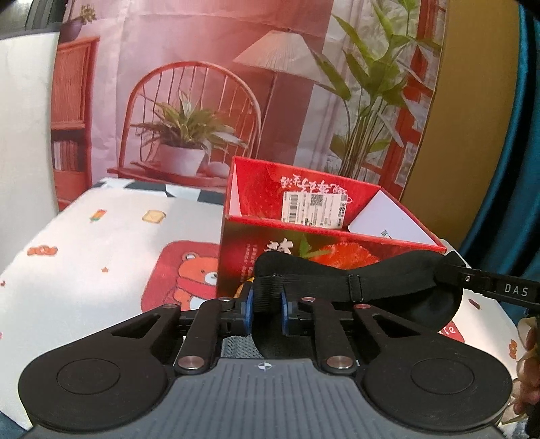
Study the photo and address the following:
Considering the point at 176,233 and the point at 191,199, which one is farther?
the point at 191,199

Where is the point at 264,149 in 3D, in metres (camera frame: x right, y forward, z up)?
(0.002, 0.680, 0.220)

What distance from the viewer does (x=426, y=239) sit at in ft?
1.05

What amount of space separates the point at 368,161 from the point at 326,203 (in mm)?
331

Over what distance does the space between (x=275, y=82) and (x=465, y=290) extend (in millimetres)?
697

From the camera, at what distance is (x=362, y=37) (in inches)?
19.94

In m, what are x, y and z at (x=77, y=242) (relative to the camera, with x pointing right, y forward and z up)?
(-0.311, 0.338, -0.024)

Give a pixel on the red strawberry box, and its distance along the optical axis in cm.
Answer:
(304, 233), 25.8 cm

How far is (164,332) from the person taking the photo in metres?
0.08

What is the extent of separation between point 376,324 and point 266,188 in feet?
1.30

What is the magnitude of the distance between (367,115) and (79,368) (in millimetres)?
764

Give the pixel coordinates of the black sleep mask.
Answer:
[371, 284]

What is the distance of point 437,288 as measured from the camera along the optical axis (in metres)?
0.16

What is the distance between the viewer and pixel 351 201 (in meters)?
0.48

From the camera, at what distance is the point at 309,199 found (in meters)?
0.47

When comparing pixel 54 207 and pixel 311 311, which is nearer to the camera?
pixel 311 311

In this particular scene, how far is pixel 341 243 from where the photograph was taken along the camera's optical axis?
10.61 inches

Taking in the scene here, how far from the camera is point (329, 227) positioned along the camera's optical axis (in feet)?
1.66

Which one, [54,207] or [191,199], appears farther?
[54,207]
